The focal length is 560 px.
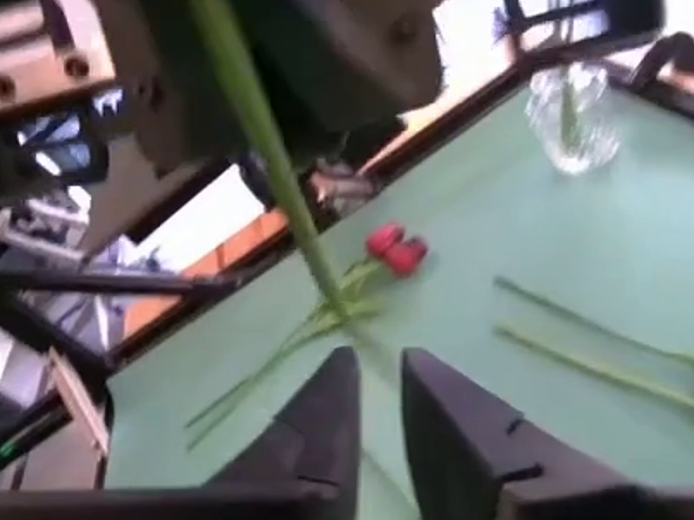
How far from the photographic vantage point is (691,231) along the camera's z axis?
1.467ft

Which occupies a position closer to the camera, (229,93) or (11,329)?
(229,93)

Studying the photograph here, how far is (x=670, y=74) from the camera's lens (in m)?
0.565

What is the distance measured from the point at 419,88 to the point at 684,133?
0.500 m

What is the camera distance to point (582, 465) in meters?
0.064

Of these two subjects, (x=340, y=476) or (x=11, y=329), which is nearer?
(x=340, y=476)

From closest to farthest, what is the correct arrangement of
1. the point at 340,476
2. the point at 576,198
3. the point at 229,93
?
1. the point at 340,476
2. the point at 229,93
3. the point at 576,198

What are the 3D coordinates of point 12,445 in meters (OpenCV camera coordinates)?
(-0.483, 0.267, 0.785)

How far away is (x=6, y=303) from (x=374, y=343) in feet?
1.467

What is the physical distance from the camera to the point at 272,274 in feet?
2.327

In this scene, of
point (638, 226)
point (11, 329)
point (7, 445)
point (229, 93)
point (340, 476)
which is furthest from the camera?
point (7, 445)

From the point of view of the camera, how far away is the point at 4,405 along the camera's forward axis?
271.7 centimetres

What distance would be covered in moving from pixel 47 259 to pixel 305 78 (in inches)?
106.75

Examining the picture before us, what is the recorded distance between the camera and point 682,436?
351 millimetres

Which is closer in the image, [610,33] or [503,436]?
[503,436]

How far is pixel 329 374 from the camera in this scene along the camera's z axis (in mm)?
89

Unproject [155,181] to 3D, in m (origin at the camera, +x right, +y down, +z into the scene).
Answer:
(-0.364, -0.149, 1.061)

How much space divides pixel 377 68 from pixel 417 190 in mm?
582

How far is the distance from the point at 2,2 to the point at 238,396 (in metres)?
0.511

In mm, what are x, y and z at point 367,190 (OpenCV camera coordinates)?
(26, -89, 720)

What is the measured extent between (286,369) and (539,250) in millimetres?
284

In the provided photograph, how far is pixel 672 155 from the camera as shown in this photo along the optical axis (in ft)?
1.674

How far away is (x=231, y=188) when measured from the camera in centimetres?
102.4
